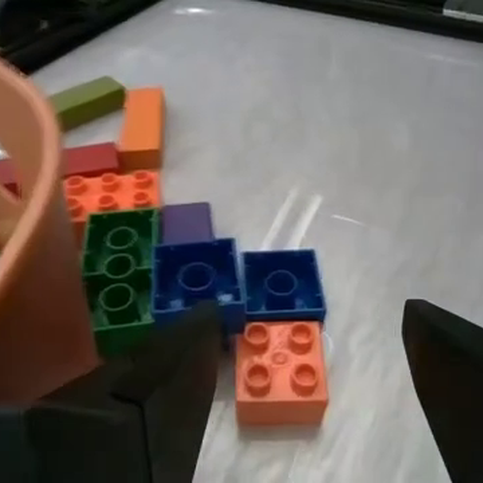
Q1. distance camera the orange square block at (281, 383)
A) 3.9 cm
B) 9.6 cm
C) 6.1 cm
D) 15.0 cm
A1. D)

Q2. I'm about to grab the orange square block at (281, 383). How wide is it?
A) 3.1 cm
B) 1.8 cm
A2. A)

